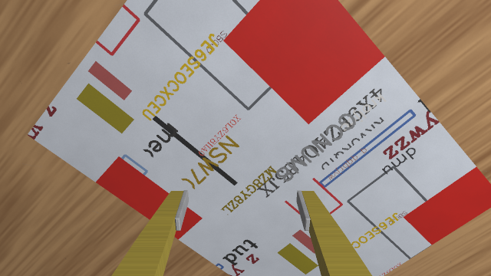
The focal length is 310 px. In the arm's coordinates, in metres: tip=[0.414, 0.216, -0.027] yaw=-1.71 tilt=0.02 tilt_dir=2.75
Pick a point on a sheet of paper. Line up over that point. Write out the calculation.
Sheet of paper: at (262, 133)
Spot straight below the gripper: (243, 145)
Error right in the image ≈ 0.014 m
Error up in the image ≈ 0.010 m
Image right, in the arm's axes = (cos(yaw), sin(yaw)) = (cos(-1.71), sin(-1.71)) = (-0.139, -0.990)
Image up, in the arm's axes = (-sin(yaw), cos(yaw)) = (0.990, -0.139)
Move = error right * image right + error up * image up = 0.014 * (-0.139, -0.990) + 0.010 * (0.990, -0.139) = (0.008, -0.015) m
Target = tip + move = (0.414, 0.216) + (0.008, -0.015) = (0.422, 0.201) m
Length of the move = sqrt(0.008^2 + (-0.015)^2) = 0.017 m
Lined up already (within 0.02 m)? 0.017 < 0.02, so yes
